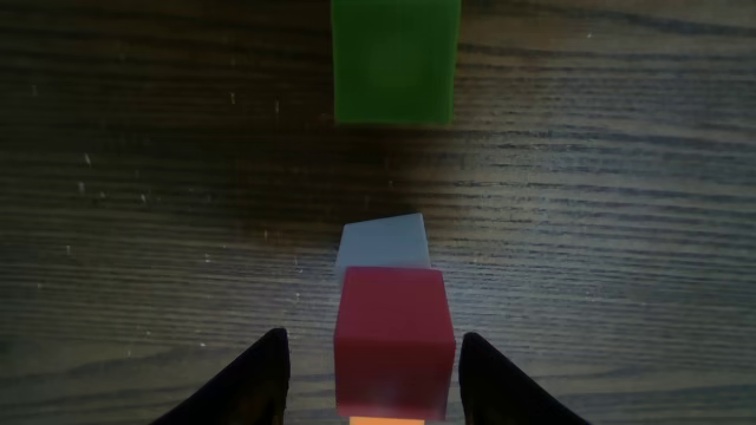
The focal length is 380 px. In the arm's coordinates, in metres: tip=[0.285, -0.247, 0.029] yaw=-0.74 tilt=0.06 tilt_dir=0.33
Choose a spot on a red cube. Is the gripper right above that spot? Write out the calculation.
Red cube: at (393, 342)
Spot straight below the gripper: (370, 354)
Error right in the image ≈ 0.005 m
Error up in the image ≈ 0.015 m
Image right, in the arm's axes = (cos(yaw), sin(yaw)) = (cos(-0.74), sin(-0.74)) = (0.738, -0.674)
Image up, in the arm's axes = (-sin(yaw), cos(yaw)) = (0.674, 0.738)
Move = error right × image right + error up × image up = 0.005 × (0.738, -0.674) + 0.015 × (0.674, 0.738) = (0.014, 0.008) m
Target = tip + move = (0.285, -0.247) + (0.014, 0.008) = (0.299, -0.239) m
Length of the move = √(0.014² + 0.008²) = 0.016 m
Lined up (within 0.02 m)? 0.016 < 0.02, so yes
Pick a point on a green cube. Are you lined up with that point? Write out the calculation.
Green cube: at (393, 59)
Spot straight below the gripper: (370, 354)
Error right in the image ≈ 0.006 m
Error up in the image ≈ 0.069 m
Image right, in the arm's axes = (cos(yaw), sin(yaw)) = (cos(-0.74), sin(-0.74)) = (0.738, -0.674)
Image up, in the arm's axes = (-sin(yaw), cos(yaw)) = (0.674, 0.738)
Move = error right × image right + error up × image up = 0.006 × (0.738, -0.674) + 0.069 × (0.674, 0.738) = (0.051, 0.047) m
Target = tip + move = (0.285, -0.247) + (0.051, 0.047) = (0.336, -0.200) m
Length of the move = √(0.051² + 0.047²) = 0.069 m
Lined up (within 0.02 m)? 0.069 ≥ 0.02, so no
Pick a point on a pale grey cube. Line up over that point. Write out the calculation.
Pale grey cube: at (380, 244)
Spot straight below the gripper: (370, 354)
Error right in the image ≈ 0.002 m
Error up in the image ≈ 0.018 m
Image right, in the arm's axes = (cos(yaw), sin(yaw)) = (cos(-0.74), sin(-0.74)) = (0.738, -0.674)
Image up, in the arm's axes = (-sin(yaw), cos(yaw)) = (0.674, 0.738)
Move = error right × image right + error up × image up = 0.002 × (0.738, -0.674) + 0.018 × (0.674, 0.738) = (0.014, 0.012) m
Target = tip + move = (0.285, -0.247) + (0.014, 0.012) = (0.299, -0.235) m
Length of the move = √(0.014² + 0.012²) = 0.018 m
Lined up before the move (within 0.02 m)? 0.018 < 0.02, so yes
